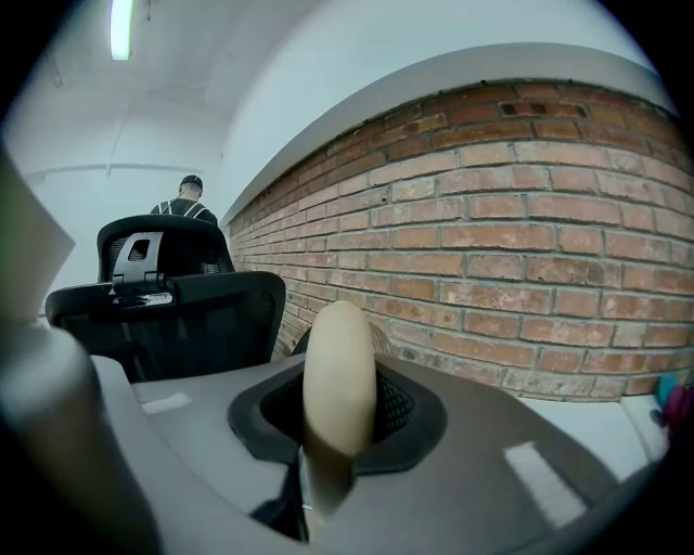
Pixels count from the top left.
depth reading for the point at x=396, y=130	364 millimeters
depth reading for the point at x=273, y=318	357 millimeters
depth reading for the point at x=275, y=374	71 millimeters
depth reading for the point at x=257, y=377	65 millimeters
